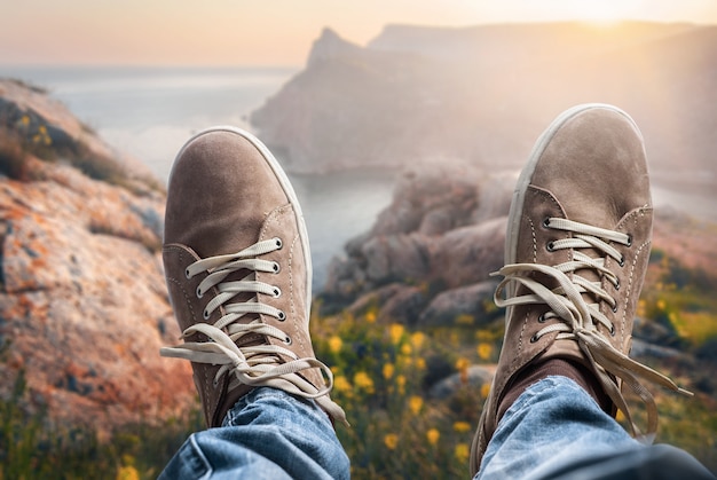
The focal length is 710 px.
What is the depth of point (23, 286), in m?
0.593
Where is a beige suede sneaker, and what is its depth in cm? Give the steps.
Pixel: (239, 274)
Opposite edges: (214, 130), (260, 384)
Size in the image = √((260 − 214)² + (384 − 130)²) = 258 px
Actual size ≈ 19.3 cm
Depth = focal length × actual size ÷ size in the image = 710 × 19.3 ÷ 258 = 53.1 cm
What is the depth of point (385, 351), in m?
0.634
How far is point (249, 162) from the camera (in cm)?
56.0
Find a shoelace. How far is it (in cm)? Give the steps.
Pixel: (584, 312)
Opposite edges: (545, 220), (653, 438)
Size in the image = √((653 − 545)² + (438 − 220)²) = 243 px
Actual size ≈ 16.6 cm
Depth = focal length × actual size ÷ size in the image = 710 × 16.6 ÷ 243 = 48.5 cm
